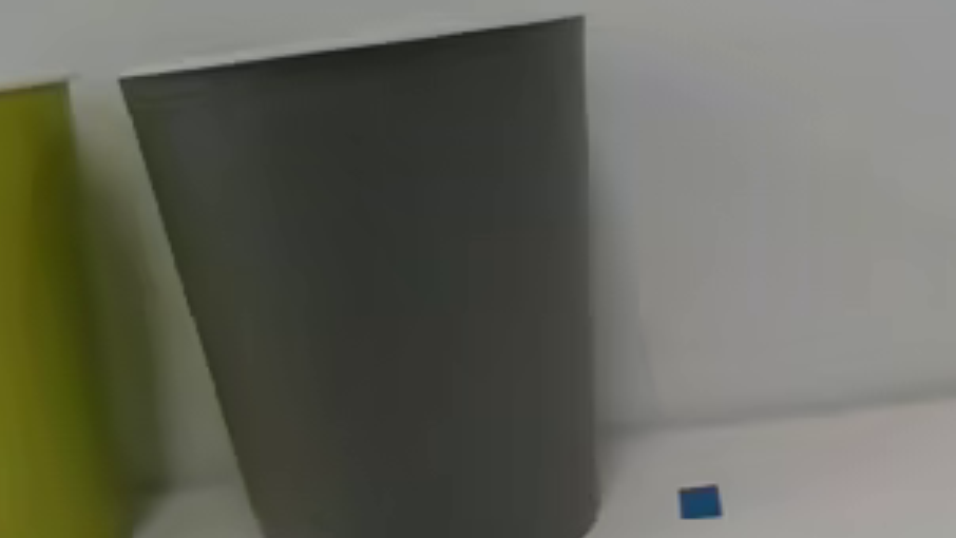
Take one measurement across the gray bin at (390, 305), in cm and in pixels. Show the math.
Real span ≈ 16.3 cm
Edges: (204, 344), (587, 295)
Span in pixels = √((587 - 204)² + (344 - 295)²) = 386 px
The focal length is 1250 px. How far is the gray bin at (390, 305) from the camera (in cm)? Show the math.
Depth = focal length × real span / span in pixels = 1250 × 16.3 / 386 = 52.8 cm
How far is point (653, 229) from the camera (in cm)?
66.4
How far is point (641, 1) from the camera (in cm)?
63.1
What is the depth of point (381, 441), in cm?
49.9
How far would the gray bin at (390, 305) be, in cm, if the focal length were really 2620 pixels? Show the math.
Depth = focal length × real span / span in pixels = 2620 × 16.3 / 386 = 110.6 cm
